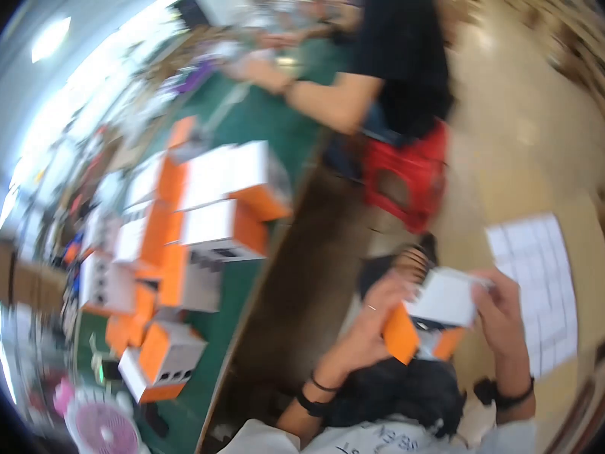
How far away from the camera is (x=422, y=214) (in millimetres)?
975

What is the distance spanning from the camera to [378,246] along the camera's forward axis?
108.3cm

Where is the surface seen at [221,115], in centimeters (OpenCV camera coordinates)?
(-26.9, -35.7, 65.8)

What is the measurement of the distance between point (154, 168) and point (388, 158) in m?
0.765

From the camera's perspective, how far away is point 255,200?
0.371m

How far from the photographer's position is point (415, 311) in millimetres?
237

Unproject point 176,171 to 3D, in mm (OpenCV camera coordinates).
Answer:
(-263, -113, 423)

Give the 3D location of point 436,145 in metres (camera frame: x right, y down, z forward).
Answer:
(0.449, -0.271, 0.651)

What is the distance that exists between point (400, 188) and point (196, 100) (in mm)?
1024

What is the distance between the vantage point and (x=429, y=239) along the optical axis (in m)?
0.991

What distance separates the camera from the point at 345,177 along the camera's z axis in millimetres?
1198

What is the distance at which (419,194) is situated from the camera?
0.885 metres

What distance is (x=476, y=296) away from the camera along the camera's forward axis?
0.693 ft

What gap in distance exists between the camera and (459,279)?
0.216 meters
